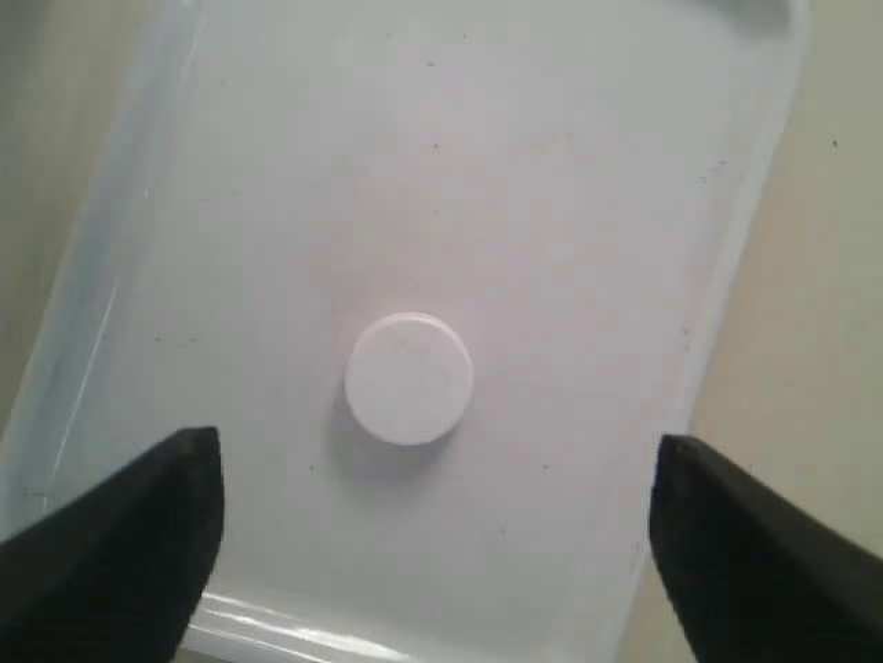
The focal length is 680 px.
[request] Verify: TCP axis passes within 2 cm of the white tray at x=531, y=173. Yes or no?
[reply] No.
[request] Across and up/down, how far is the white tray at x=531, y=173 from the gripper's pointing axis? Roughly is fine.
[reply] Right 3 cm / up 3 cm.
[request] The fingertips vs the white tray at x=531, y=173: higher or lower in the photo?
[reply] Lower.
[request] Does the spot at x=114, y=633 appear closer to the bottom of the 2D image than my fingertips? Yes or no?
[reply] Yes.
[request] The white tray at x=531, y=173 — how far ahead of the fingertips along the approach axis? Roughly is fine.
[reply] Approx. 12 cm.
